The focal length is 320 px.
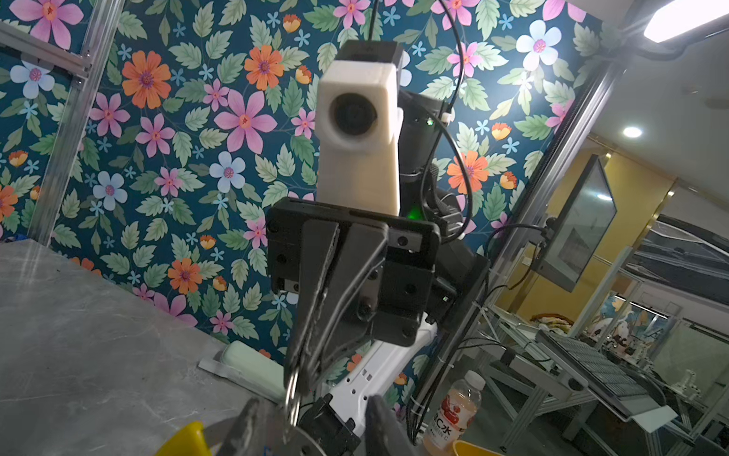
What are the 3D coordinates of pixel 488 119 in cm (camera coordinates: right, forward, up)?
(25.7, 72.5, 21.5)

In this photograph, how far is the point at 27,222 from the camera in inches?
25.27

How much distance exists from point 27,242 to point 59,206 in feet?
0.351

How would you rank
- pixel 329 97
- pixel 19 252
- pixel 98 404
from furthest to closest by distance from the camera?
pixel 19 252 → pixel 98 404 → pixel 329 97

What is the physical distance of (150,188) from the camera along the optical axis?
696mm

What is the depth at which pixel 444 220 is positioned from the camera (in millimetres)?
314

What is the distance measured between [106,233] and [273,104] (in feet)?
1.684

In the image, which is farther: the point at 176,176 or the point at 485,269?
the point at 176,176

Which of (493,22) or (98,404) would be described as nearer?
(98,404)

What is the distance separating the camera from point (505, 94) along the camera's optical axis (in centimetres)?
71.9

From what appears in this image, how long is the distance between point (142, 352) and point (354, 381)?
15.96 inches

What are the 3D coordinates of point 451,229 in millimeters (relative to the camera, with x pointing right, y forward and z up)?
(81, 323, -2)

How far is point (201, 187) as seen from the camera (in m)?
0.706

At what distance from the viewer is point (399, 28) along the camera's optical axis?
0.682 metres

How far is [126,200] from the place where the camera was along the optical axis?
69.5 cm

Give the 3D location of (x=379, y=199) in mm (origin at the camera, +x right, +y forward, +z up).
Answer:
(7, 196, 16)

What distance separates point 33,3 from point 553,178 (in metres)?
1.055

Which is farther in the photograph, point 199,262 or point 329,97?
point 199,262

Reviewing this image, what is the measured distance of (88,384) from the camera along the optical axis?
424 mm

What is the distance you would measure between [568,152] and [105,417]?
94.0 centimetres

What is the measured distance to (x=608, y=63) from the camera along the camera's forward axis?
70.3 centimetres

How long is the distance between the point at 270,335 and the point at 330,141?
0.713 metres

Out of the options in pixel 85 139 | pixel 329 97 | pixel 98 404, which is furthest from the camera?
pixel 85 139
